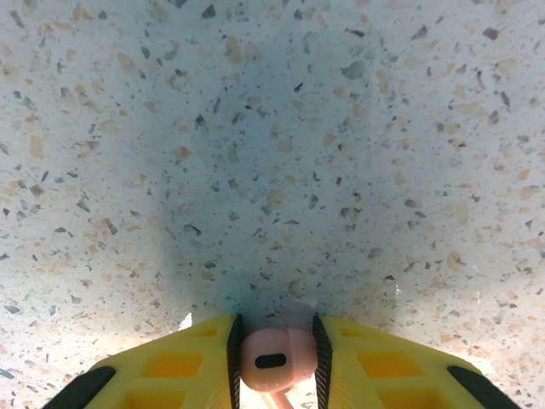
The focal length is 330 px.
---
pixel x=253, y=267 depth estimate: 8.7 centimeters.
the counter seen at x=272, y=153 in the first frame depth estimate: 7.7 centimeters.
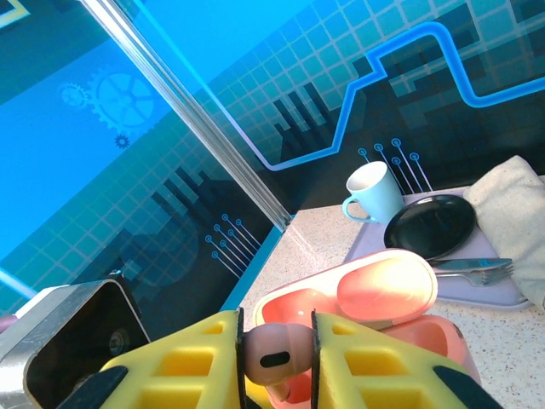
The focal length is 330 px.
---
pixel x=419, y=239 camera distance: 55.9 centimeters.
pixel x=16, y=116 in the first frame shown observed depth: 7.9 centimeters.
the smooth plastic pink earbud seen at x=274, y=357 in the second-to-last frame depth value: 8.1 centimeters.
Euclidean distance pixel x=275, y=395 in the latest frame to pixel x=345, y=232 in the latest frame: 64.3 centimeters.
